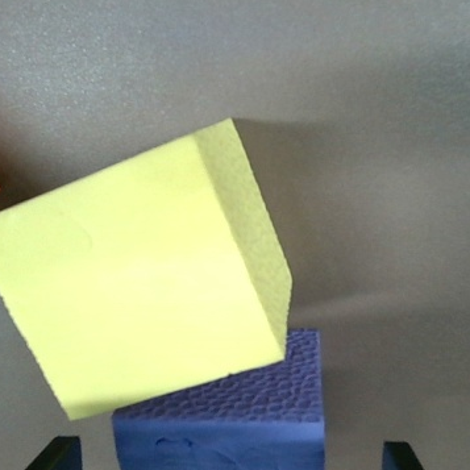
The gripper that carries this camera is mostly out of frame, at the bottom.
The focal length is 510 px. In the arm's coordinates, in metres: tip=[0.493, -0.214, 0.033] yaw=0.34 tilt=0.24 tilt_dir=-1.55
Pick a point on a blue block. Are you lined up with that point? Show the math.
Blue block: at (221, 458)
Spot straight below the gripper: (232, 467)
Error right in the image ≈ 0.001 m
Error up in the image ≈ 0.019 m
Image right, in the arm's axes = (cos(yaw), sin(yaw)) = (cos(0.34), sin(0.34)) = (0.943, 0.333)
Image up, in the arm's axes = (-sin(yaw), cos(yaw)) = (-0.333, 0.943)
Move = error right * image right + error up * image up = 0.001 * (0.943, 0.333) + 0.019 * (-0.333, 0.943) = (-0.005, 0.018) m
New position = tip + move = (0.493, -0.214) + (-0.005, 0.018) = (0.488, -0.196) m
Distance to move = sqrt((-0.005)^2 + 0.018^2) = 0.019 m
Lined up (within 0.02 m)? 0.019 < 0.02, so yes
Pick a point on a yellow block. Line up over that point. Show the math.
Yellow block: at (142, 281)
Spot straight below the gripper: (232, 467)
Error right in the image ≈ -0.015 m
Error up in the image ≈ 0.070 m
Image right, in the arm's axes = (cos(yaw), sin(yaw)) = (cos(0.34), sin(0.34)) = (0.943, 0.333)
Image up, in the arm's axes = (-sin(yaw), cos(yaw)) = (-0.333, 0.943)
Move = error right * image right + error up * image up = -0.015 * (0.943, 0.333) + 0.070 * (-0.333, 0.943) = (-0.037, 0.061) m
New position = tip + move = (0.493, -0.214) + (-0.037, 0.061) = (0.456, -0.153) m
Distance to move = sqrt((-0.037)^2 + 0.061^2) = 0.071 m
Lined up to begin with (within 0.02 m)? 0.071 >= 0.02, so no
